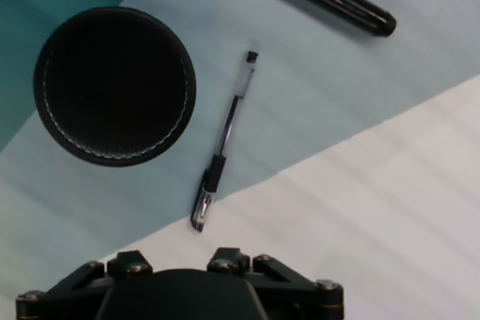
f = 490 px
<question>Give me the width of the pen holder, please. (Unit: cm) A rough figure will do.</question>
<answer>Looks like 9 centimetres.</answer>
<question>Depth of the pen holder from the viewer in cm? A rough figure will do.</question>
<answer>37 centimetres from the camera.</answer>
